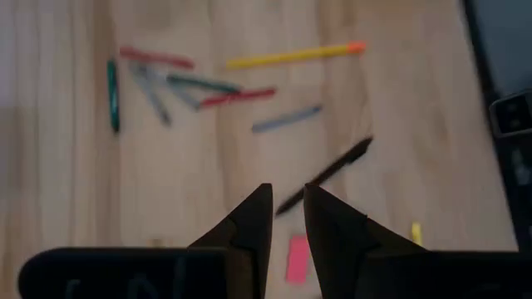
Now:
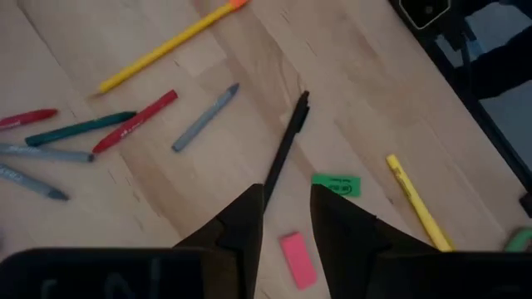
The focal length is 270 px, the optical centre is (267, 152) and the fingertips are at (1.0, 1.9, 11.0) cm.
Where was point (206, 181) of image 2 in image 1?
[262, 164]
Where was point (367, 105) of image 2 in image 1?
[417, 174]
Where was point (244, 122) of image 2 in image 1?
[311, 136]
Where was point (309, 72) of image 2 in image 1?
[382, 126]
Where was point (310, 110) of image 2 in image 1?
[366, 152]
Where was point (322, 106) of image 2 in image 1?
[377, 155]
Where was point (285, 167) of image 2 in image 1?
[324, 185]
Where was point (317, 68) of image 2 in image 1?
[390, 125]
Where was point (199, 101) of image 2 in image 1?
[287, 104]
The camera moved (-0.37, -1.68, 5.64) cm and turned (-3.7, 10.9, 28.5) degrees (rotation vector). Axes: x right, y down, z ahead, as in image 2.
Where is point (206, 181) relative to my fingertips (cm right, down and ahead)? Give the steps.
In image 1: (262, 164)
Lens distortion: small
Corrected for the turn = (262, 164) rotated by (3.7, -10.9, -28.5) degrees = (214, 161)
Parallax in y = 161 - 181 = -20 px
Pixels from centre = 161 - 152 = 9 px
Depth = (focal length · move down - pixels from centre · move ahead) / parallax = (270 · (-1.68) - 9 · 5.64) / (-20) = (-453.6 - 50.76) / (-20) = -504.36 / (-20) = 25.2 cm
Right of the camera = (x - centre x) · depth / focal length = (206 - 267) · 25.2 / 270 = -5.7 cm
Down from the camera = (y - centre y) · depth / focal length = (181 - 152) · 25.2 / 270 = 2.7 cm
Offset = (right, down, depth) - fingertips = (-5.7, 2.7, 25.2) - (1.0, 1.9, 11.0) = (-6.7, 0.8, 14.2) cm
Between the fingers? no
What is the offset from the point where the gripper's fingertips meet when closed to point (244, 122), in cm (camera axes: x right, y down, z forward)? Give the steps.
In image 1: (311, 136)
Lens distortion: small
Corrected for the turn = (311, 136) rotated by (3.7, -10.9, -28.5) degrees = (244, 113)
Parallax in y = 113 - 122 = -9 px, too small to triangulate
Depth by eye ≈ 26.2 cm
Right of the camera = (x - centre x) · depth / focal length = (244 - 267) · 26.2 / 270 = -2.2 cm
Down from the camera = (y - centre y) · depth / focal length = (122 - 152) · 26.2 / 270 = -2.9 cm
Offset = (right, down, depth) - fingertips = (-2.2, -2.9, 26.2) - (1.0, 1.9, 11.0) = (-3.2, -4.8, 15.2) cm
Between the fingers? no
